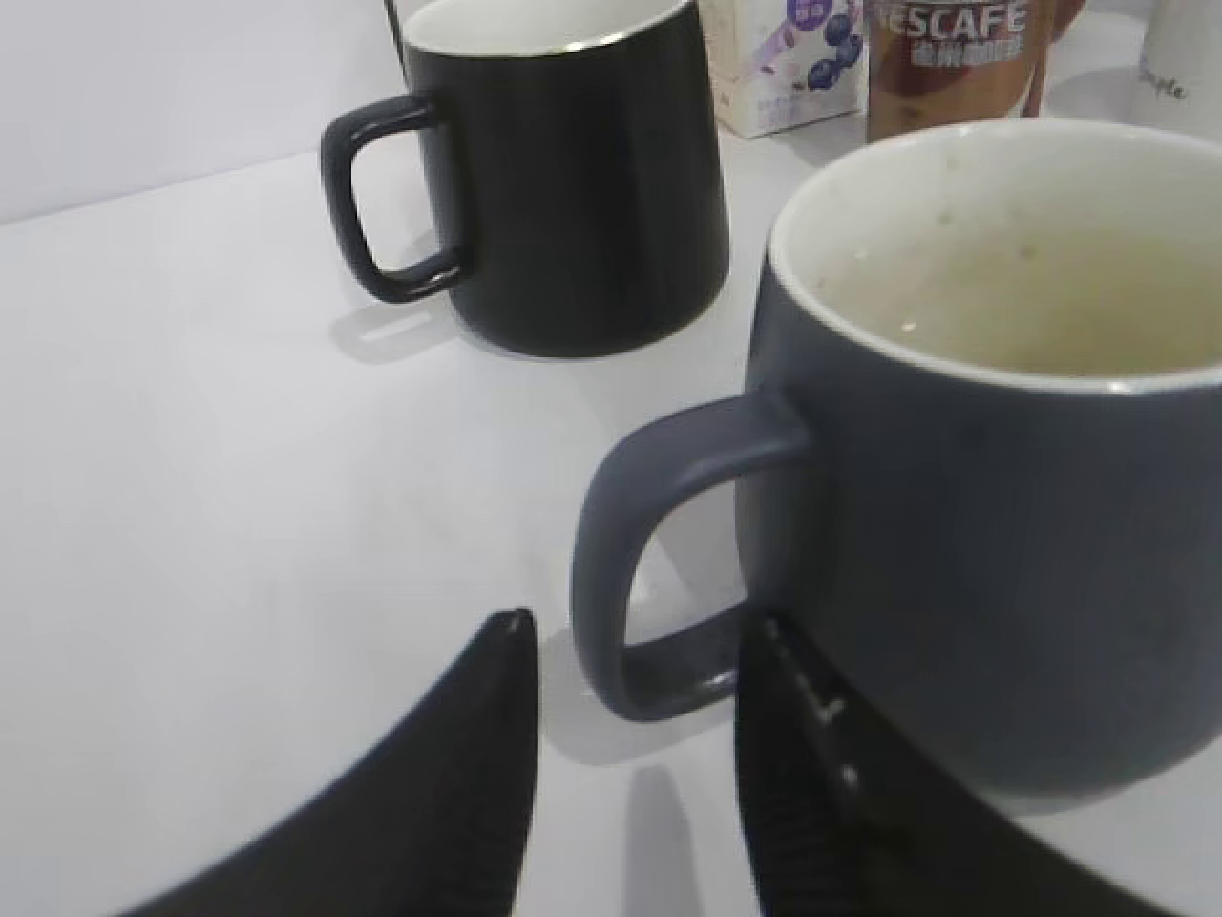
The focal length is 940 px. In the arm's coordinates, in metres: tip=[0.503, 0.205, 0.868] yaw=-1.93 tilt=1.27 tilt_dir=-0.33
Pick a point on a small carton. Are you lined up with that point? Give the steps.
Small carton: pixel (787, 58)
Going straight down, the gripper lands at: (656, 866)
Error right in the image ~ 0.063 m
Error up in the image ~ 0.310 m
Image right, in the arm's axes = (cos(yaw), sin(yaw)) = (cos(-1.93), sin(-1.93)) = (-0.352, -0.936)
Image up, in the arm's axes = (-sin(yaw), cos(yaw)) = (0.936, -0.352)
Move = error right * image right + error up * image up = 0.063 * (-0.352, -0.936) + 0.310 * (0.936, -0.352) = (0.268, -0.168) m
Goal = tip + move = (0.503, 0.205) + (0.268, -0.168) = (0.771, 0.037) m
Distance to move = sqrt(0.268**2 + (-0.168)**2) = 0.316 m
Lined up (within 0.02 m)? 0.316 >= 0.02, so no
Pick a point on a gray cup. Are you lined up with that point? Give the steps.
Gray cup: pixel (990, 539)
Going straight down, the gripper lands at: (656, 866)
Error right in the image ~ 0.046 m
Error up in the image ~ 0.010 m
Image right, in the arm's axes = (cos(yaw), sin(yaw)) = (cos(-1.93), sin(-1.93)) = (-0.352, -0.936)
Image up, in the arm's axes = (-sin(yaw), cos(yaw)) = (0.936, -0.352)
Move = error right * image right + error up * image up = 0.046 * (-0.352, -0.936) + 0.010 * (0.936, -0.352) = (-0.007, -0.047) m
Goal = tip + move = (0.503, 0.205) + (-0.007, -0.047) = (0.496, 0.158) m
Distance to move = sqrt((-0.007)**2 + (-0.047)**2) = 0.048 m
Lined up (within 0.02 m)? 0.048 >= 0.02, so no
